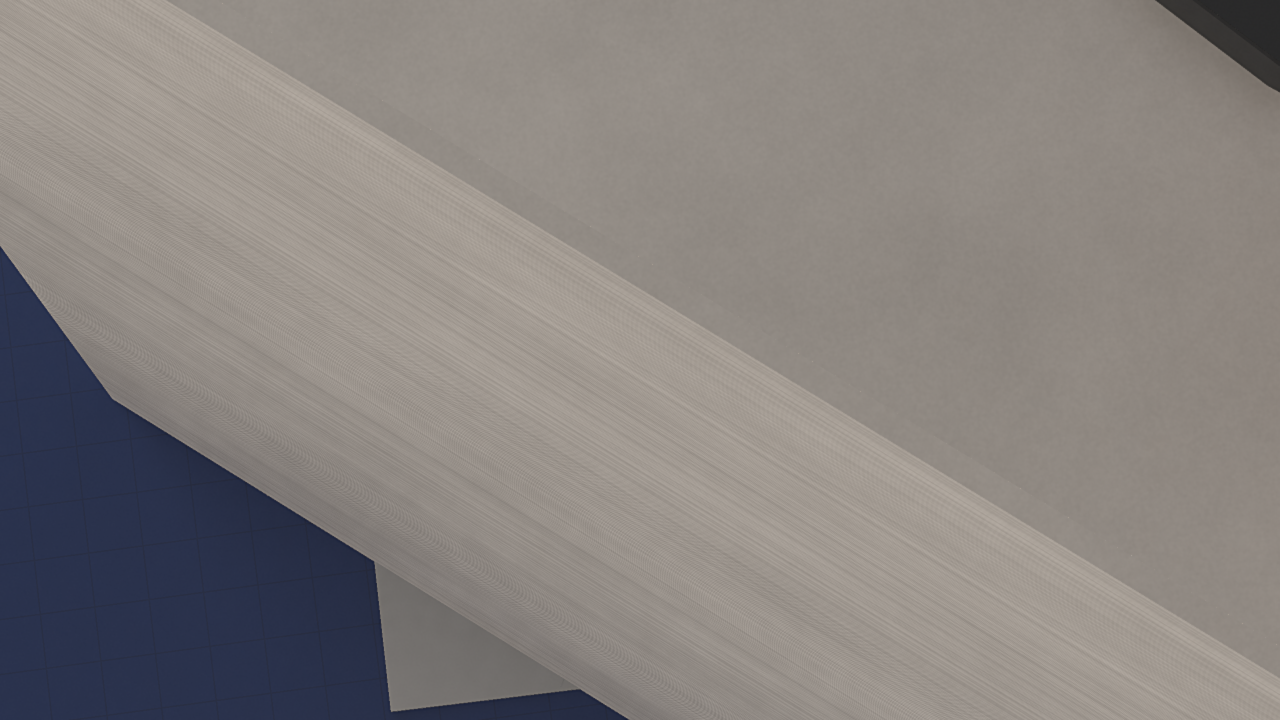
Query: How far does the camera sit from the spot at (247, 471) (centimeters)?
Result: About 125.8cm
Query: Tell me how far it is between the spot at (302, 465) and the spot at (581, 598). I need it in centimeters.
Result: About 13.1cm
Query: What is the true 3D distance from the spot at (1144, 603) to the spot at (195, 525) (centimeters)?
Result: About 71.9cm
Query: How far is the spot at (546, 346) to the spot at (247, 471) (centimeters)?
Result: About 56.3cm
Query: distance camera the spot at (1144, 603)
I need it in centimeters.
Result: About 60.4cm
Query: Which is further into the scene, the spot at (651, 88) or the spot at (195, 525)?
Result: The spot at (195, 525)
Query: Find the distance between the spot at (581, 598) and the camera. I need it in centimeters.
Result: About 104.1cm
